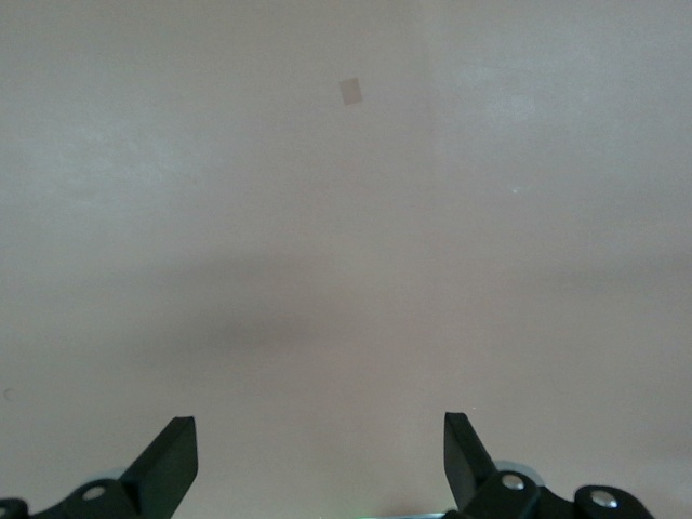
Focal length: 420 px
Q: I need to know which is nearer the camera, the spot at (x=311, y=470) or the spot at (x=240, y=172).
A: The spot at (x=240, y=172).
